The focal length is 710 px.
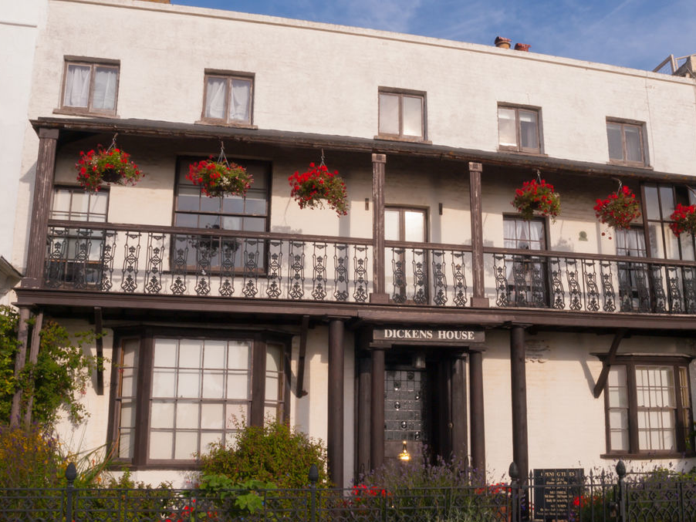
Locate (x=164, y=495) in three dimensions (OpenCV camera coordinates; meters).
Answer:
(-1.80, 2.31, 7.05)

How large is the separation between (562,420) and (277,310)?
562 cm

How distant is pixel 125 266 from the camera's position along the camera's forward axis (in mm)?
11221

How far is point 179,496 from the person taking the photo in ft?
23.3

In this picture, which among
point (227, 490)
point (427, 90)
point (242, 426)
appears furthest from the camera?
point (427, 90)

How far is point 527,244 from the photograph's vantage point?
43.9 feet

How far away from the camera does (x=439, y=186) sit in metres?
13.2

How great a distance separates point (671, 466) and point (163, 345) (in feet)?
29.6

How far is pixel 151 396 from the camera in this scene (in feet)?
37.2

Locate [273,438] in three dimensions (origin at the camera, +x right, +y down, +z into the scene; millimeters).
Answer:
(-1096, 2622, 10510)

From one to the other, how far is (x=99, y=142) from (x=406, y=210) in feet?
17.6

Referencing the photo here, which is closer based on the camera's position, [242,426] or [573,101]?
[242,426]

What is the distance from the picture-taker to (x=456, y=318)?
11149 mm

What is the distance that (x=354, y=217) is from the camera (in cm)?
1280

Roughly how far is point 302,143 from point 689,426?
28.8 ft

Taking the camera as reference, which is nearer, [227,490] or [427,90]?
[227,490]

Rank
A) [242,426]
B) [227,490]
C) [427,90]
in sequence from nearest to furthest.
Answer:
[227,490], [242,426], [427,90]

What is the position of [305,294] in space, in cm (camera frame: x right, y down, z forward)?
(-68, 56, 1181)

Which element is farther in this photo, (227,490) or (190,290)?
(190,290)

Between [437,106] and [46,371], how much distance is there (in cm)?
829

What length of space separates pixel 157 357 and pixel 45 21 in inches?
247

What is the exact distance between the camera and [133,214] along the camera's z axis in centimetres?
1225

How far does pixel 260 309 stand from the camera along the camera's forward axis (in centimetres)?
1085
